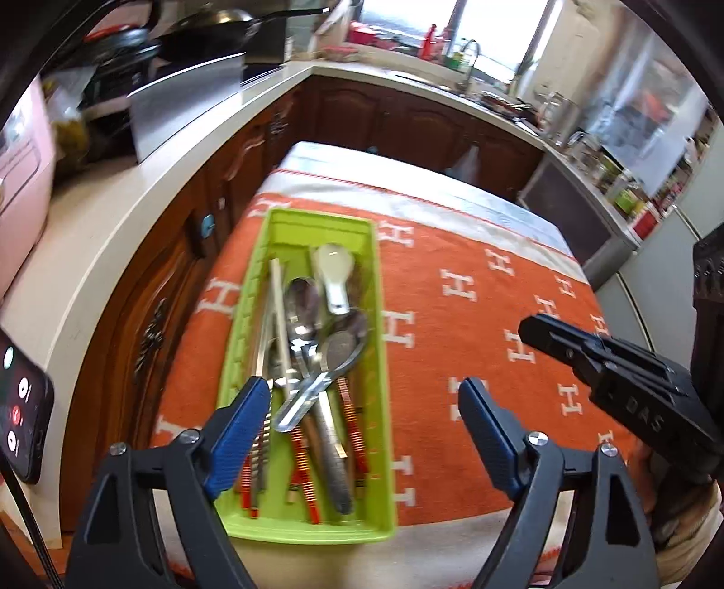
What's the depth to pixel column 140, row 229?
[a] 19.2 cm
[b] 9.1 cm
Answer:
a
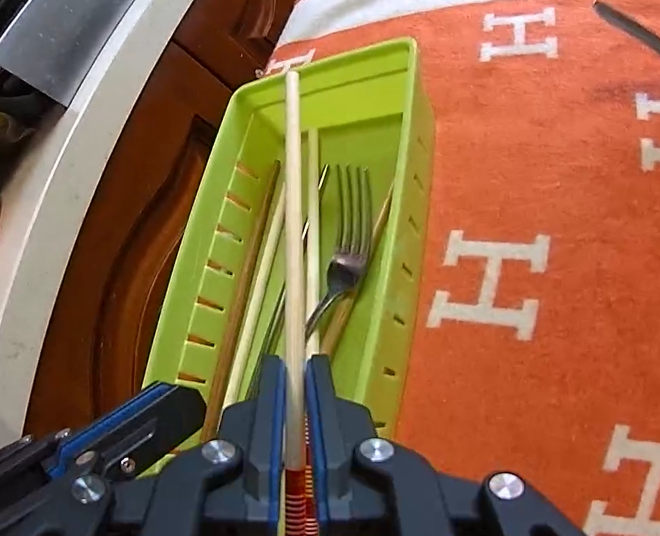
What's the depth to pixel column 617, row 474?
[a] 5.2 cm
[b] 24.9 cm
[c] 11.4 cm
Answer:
c
